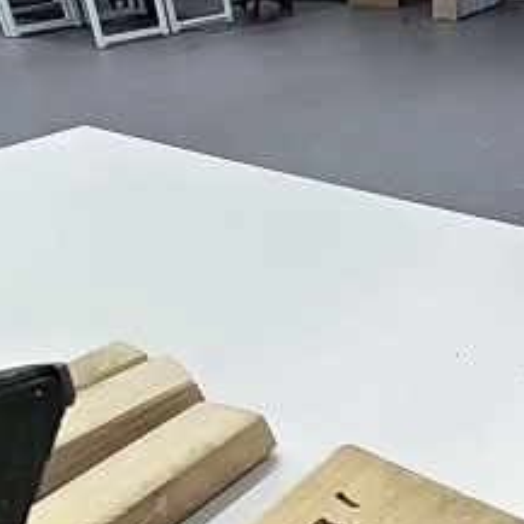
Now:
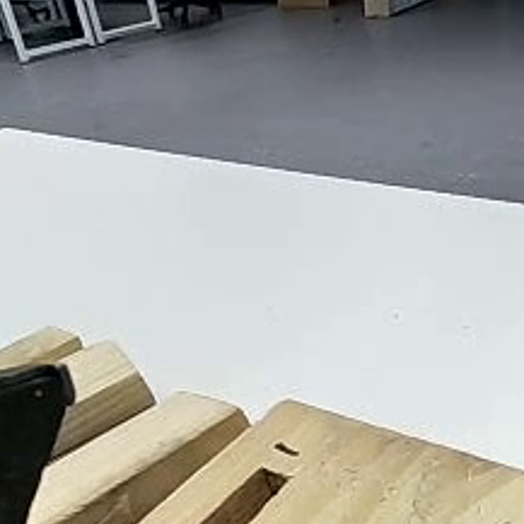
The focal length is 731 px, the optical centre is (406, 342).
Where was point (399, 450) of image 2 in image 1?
[460, 512]
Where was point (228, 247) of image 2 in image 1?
[292, 267]
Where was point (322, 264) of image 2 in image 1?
[384, 292]
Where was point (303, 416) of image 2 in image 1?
[364, 464]
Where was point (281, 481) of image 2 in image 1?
out of view
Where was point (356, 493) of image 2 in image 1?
out of view
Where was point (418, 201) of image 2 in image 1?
[484, 231]
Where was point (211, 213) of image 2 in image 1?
[276, 229]
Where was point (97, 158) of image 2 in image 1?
[169, 163]
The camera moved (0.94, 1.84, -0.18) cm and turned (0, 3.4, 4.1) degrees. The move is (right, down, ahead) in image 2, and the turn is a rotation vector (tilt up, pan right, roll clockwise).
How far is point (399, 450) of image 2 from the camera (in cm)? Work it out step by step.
Match in image 1: (460, 512)
Lens distortion: small
With the camera's turn undone = (460, 512) rotated by (0, -3.4, -4.1) degrees = (429, 509)
Parallax in y = 509 - 450 = 59 px
Pixels from centre = 509 - 342 = 167 px
Depth = (focal length * move down - pixels from centre * move ahead) / parallax = (731 * 1.84 - 167 * (-0.18)) / 59 = (1345.04 - (-30.06)) / 59 = 1375.1 / 59 = 23.3 cm
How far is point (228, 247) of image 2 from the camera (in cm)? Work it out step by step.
Match in image 1: (292, 267)
Lens distortion: small
With the camera's turn undone = (292, 267) rotated by (0, -3.4, -4.1) degrees = (242, 276)
Parallax in y = 276 - 247 = 29 px
Pixels from centre = 276 - 342 = -66 px
Depth = (focal length * move down - pixels from centre * move ahead) / parallax = (731 * 1.84 - (-66) * (-0.18)) / 29 = (1345.04 - 11.88) / 29 = 1333.16 / 29 = 46.0 cm
